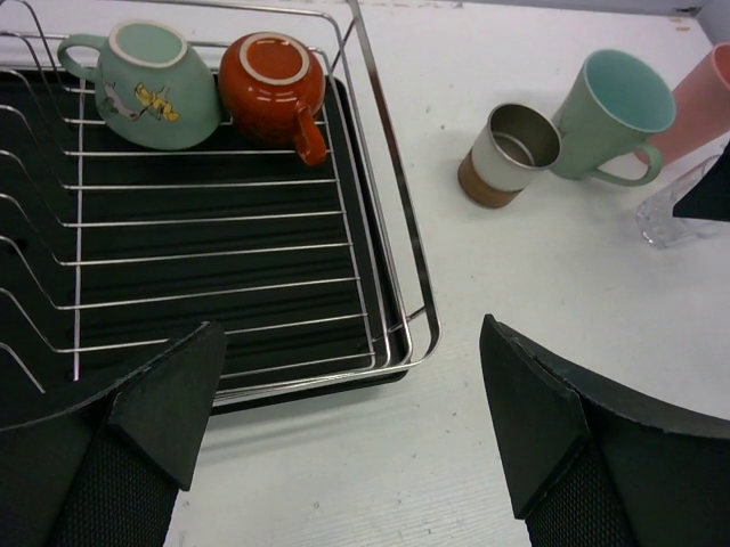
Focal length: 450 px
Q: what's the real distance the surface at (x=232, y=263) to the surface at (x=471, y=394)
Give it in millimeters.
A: About 234 mm.
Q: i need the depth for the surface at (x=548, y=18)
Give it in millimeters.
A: The surface at (x=548, y=18) sits about 625 mm away.
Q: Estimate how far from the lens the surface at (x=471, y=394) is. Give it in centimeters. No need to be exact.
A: Somewhere near 39 cm.
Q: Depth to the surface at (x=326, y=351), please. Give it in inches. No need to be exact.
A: About 14 in.
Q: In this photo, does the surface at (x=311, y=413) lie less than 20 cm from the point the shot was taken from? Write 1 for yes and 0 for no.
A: 0
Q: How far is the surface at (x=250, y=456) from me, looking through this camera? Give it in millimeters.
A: It's about 334 mm away.
